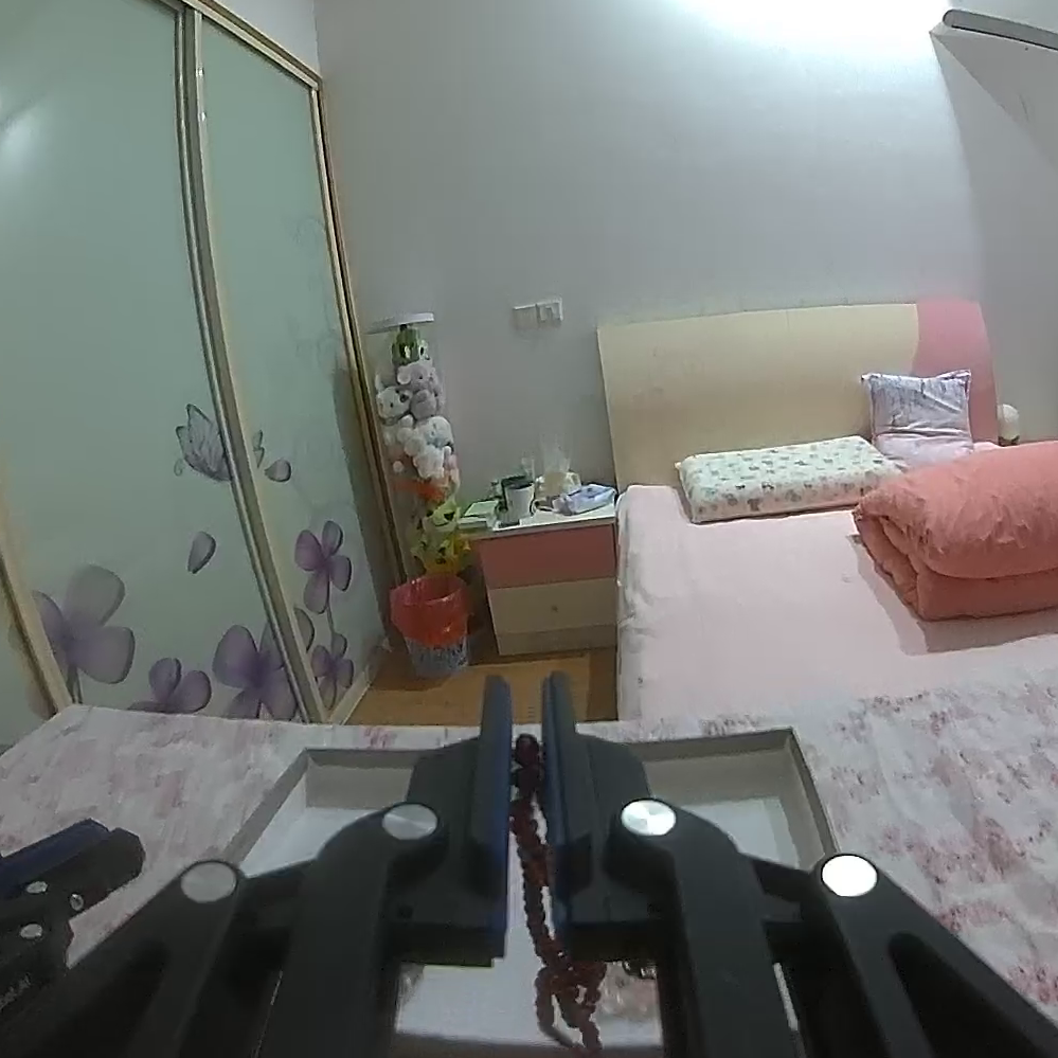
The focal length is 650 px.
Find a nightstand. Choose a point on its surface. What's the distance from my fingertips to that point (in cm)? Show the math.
Where the fingertips would meet: pixel (530, 715), depth ≈ 12.9 cm
Nightstand: pixel (549, 573), depth ≈ 209.9 cm
Ahead = object depth − fingertip depth = 209.9 − 12.9 = 197.0 cm
Right of the fingertips ≈ 7.6 cm
Down from the fingertips ≈ 8.6 cm
Distance = √(ahead² + right² + down²) = √(197.0² + 7.6² + 8.6²) = 197.3 cm
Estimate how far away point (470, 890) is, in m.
0.069
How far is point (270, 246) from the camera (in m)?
1.763
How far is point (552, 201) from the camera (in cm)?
209.5
